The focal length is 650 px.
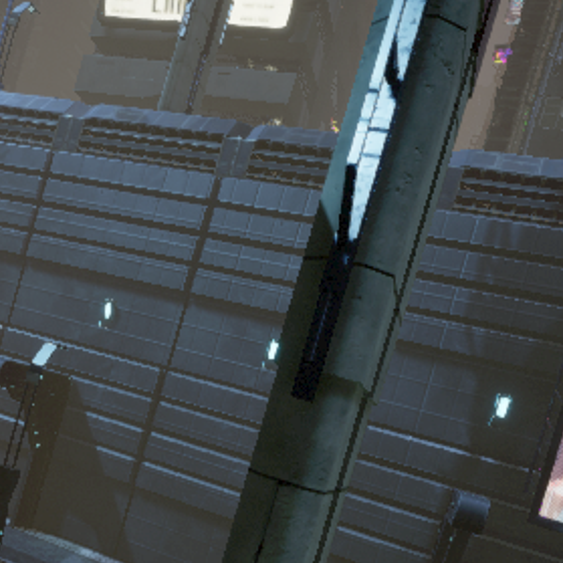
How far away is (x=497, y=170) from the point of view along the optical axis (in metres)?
19.1

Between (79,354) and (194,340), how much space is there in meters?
3.77

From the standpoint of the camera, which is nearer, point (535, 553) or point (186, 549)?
point (535, 553)

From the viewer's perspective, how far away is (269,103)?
34.1 m

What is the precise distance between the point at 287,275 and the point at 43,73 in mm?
74151

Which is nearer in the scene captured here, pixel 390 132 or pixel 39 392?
pixel 390 132

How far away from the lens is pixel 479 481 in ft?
53.7

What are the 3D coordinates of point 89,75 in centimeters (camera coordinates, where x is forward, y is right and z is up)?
(3674, -1046, 1062)

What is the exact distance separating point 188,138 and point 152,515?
11790 mm

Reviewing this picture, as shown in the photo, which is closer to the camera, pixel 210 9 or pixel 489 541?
pixel 489 541

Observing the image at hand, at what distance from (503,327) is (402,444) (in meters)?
3.87

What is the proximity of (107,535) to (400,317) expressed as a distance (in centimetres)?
1472

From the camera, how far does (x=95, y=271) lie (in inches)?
799

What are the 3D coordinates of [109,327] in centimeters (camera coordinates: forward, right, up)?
(1987, -539, -149)

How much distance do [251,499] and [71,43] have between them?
89246 mm

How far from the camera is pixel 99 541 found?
1801cm

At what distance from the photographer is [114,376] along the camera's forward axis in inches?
755

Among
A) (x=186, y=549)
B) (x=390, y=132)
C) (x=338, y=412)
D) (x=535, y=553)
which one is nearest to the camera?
(x=338, y=412)

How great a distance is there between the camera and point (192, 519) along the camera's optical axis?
1767 cm

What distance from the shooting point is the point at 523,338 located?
17197 mm

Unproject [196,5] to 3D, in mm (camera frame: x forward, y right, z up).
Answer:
(25347, -3205, 9408)

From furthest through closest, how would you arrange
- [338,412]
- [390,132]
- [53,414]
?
[53,414]
[390,132]
[338,412]

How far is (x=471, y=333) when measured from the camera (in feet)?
57.3
